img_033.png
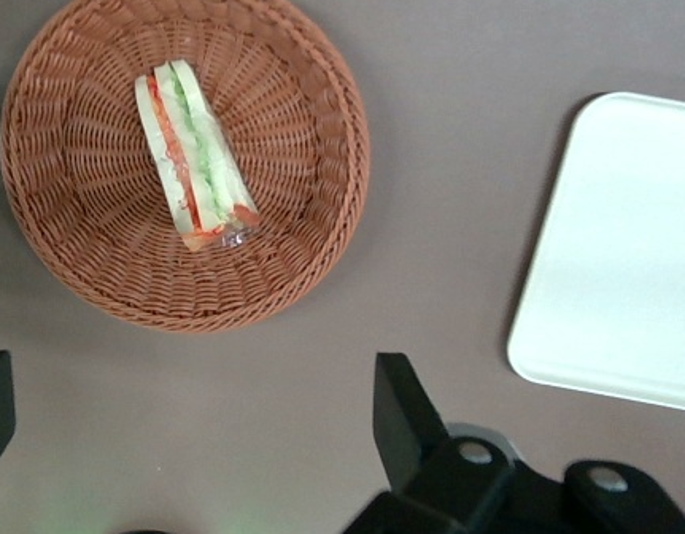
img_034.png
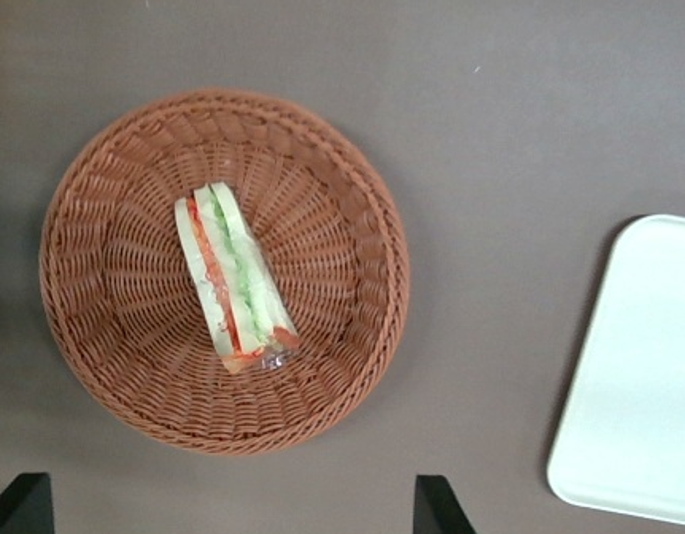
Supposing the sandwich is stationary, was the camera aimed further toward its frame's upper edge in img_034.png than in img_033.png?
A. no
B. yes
B

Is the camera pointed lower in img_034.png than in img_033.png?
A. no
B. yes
A

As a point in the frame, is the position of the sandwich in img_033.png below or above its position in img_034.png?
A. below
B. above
B

